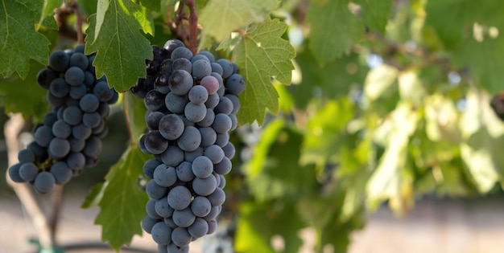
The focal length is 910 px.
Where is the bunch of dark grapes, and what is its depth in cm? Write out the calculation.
Location: (67, 121)
Edge pixels: (43, 192), (83, 46)
Size in pixels = √((83 - 43)² + (192 - 46)²) = 151 px
Physical size ≈ 13.0 cm
Depth = focal length · physical size / size in pixels = 910 · 13.0 / 151 = 78.3 cm
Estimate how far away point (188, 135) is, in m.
0.689
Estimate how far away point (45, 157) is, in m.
0.790
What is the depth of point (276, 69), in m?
0.733
